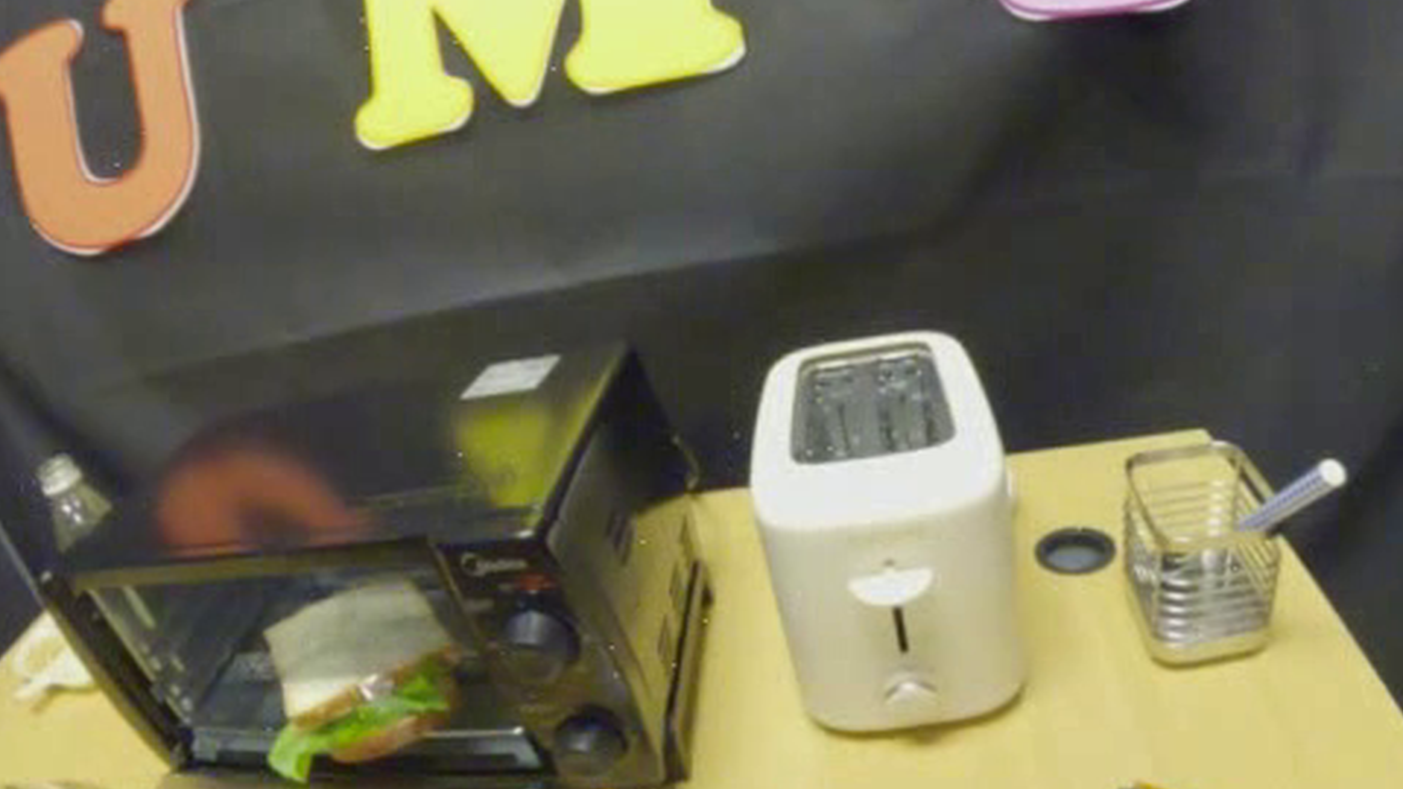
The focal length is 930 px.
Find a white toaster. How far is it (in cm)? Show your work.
Pixel: (884, 489)
Edges: (764, 549), (1016, 515)
Size in the image = √((1016 − 764)² + (549 − 515)²) = 254 px
Actual size ≈ 11.8 cm
Distance from the camera = focal length × actual size ÷ size in the image = 930 × 11.8 ÷ 254 = 43.2 cm
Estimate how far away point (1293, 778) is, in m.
0.39
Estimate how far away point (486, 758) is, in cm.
45.8
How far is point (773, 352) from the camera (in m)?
0.76
